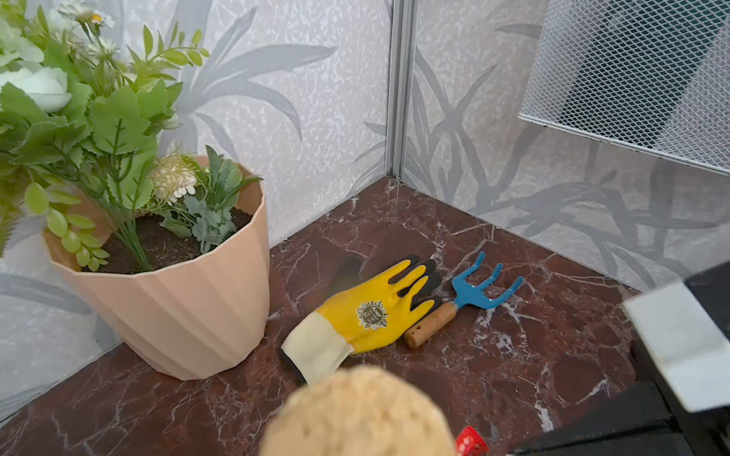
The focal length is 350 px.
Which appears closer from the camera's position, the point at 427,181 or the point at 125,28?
the point at 125,28

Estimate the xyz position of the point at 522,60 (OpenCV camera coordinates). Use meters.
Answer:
(0.250, -0.248, 0.582)

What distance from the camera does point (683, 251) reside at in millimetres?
542

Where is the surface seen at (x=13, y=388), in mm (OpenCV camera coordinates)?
(-399, 171, 388)

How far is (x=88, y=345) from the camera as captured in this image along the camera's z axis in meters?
0.438

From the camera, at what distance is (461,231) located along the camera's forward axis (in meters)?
0.632

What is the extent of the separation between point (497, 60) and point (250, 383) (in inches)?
23.32

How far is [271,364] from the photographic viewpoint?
1.386 feet

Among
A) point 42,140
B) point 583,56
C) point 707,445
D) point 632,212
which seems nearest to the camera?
point 707,445

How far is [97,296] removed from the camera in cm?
29.4

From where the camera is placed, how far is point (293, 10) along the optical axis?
0.511 meters

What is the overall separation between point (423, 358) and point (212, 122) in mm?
396

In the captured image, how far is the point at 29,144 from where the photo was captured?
0.223 m

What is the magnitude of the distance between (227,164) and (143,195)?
87 mm

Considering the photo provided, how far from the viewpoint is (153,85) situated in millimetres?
283

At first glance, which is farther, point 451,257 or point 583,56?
point 451,257

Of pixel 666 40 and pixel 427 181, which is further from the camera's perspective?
pixel 427 181

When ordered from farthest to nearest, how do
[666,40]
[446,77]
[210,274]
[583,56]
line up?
1. [446,77]
2. [583,56]
3. [666,40]
4. [210,274]

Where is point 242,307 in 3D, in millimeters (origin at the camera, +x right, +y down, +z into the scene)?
(-129, 79, 369)

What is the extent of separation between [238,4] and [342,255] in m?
0.346

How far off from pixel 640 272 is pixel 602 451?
21.68 inches

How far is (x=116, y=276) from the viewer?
0.276m

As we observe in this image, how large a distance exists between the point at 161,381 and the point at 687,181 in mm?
738
